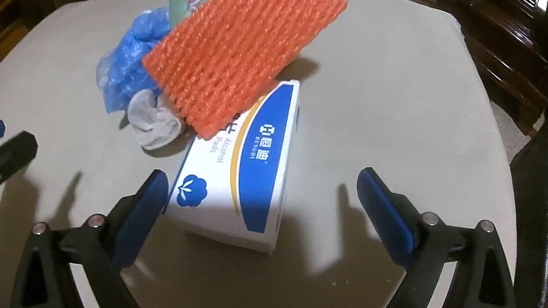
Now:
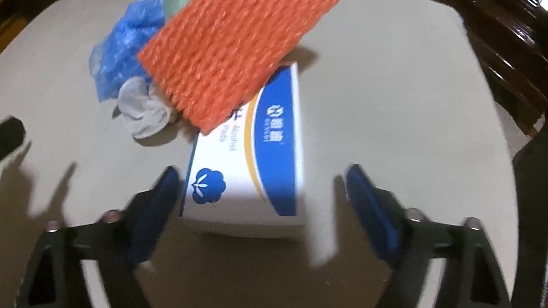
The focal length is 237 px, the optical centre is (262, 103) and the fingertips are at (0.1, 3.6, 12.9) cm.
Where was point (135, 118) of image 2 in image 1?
[144, 130]
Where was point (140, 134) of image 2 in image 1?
[151, 145]
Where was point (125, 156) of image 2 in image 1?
[134, 166]
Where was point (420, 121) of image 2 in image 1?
[419, 127]
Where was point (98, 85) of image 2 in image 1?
[106, 97]
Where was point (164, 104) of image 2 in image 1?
[173, 114]
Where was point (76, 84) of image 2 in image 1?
[81, 95]
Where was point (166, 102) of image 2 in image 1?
[173, 112]
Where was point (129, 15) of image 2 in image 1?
[136, 28]
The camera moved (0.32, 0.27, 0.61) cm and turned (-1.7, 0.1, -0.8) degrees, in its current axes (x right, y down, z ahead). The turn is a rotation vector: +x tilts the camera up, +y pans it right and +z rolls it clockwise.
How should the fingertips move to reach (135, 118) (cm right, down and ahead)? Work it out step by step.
Match in image 1: (144, 130)
Lens distortion: too large to triangulate
Depth ≈ 13.6 cm
Right of the camera ≈ -8.2 cm
Down from the camera ≈ 1.0 cm
From the fingertips = (right, down, depth) - fingertips = (-8.2, 1.0, 13.6) - (0.1, 3.6, 12.9) = (-8.3, -2.6, 0.7) cm
Between the fingers? no
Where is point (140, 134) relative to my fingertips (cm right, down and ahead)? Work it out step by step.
Match in image 1: (151, 145)
Lens distortion: large, but it mostly cancels out here
With the camera's turn undone = (151, 145) rotated by (1.7, -0.1, 0.8) degrees = (150, 136)
Parallax in x = 150 - 140 = 10 px
Pixels from centre = 150 - 262 = -112 px
Depth = (focal length · move right - pixels from centre · move ahead) / parallax = (237 · 0.32 - (-112) · 0.61) / 10 = (75.84 - (-68.32)) / 10 = 144.16 / 10 = 14.4 cm
Right of the camera ≈ -8.3 cm
Down from the camera ≈ 2.1 cm
From the fingertips = (right, down, depth) - fingertips = (-8.3, 2.1, 14.4) - (0.1, 3.6, 12.9) = (-8.4, -1.5, 1.5) cm
Between the fingers? no
